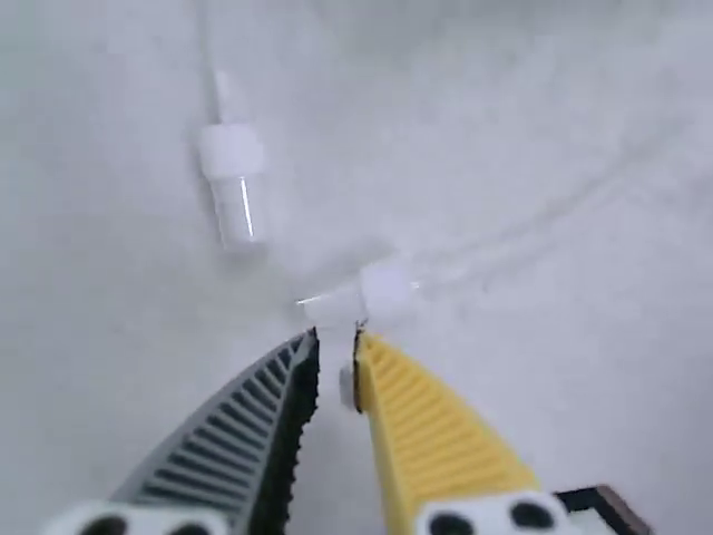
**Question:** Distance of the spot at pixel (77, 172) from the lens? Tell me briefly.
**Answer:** That's 7.9 in.

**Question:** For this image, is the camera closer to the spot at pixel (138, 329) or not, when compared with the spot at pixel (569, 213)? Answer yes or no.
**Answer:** no

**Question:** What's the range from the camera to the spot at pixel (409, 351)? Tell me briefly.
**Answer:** I'd estimate 7.3 in.

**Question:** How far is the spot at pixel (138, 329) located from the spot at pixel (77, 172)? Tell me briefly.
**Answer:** Straight line: 2.6 in.

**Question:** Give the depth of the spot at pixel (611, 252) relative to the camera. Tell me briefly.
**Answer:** Roughly 6.7 in.

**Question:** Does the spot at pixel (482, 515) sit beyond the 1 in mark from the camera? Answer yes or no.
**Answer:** yes

